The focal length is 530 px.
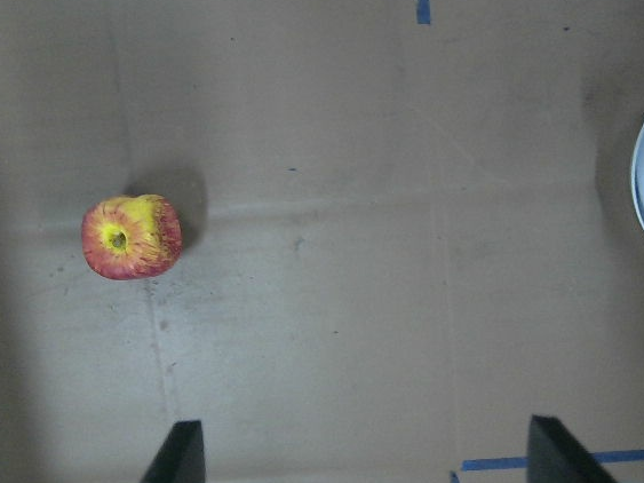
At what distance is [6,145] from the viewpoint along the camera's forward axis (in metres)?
0.442

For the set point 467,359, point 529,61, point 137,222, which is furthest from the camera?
point 467,359

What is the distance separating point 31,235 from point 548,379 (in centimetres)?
45.6

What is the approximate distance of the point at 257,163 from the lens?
434 mm

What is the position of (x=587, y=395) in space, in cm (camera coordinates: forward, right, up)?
(44.9, 22.5, -13.0)

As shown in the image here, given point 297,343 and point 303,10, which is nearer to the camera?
point 303,10

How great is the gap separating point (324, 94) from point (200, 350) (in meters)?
0.240

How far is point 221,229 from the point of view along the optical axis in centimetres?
44.4

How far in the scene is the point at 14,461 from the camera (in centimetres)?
48.5

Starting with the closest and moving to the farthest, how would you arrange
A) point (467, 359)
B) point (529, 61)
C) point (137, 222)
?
1. point (137, 222)
2. point (529, 61)
3. point (467, 359)

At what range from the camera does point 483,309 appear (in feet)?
1.452

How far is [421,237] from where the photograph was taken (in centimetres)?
43.6

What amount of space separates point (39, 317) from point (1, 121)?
0.169m

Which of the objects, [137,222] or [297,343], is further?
[297,343]

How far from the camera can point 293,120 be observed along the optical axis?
0.427 m

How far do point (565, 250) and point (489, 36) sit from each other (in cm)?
18.1

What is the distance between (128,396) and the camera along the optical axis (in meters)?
0.469

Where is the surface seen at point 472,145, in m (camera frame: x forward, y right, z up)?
(0.423, 0.120, 0.076)

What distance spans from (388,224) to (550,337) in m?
0.166

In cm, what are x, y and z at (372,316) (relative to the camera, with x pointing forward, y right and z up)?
(44.8, 4.2, -6.3)

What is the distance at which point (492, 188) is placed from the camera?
427 mm

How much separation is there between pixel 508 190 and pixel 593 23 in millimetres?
140

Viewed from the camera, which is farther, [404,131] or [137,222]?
[404,131]
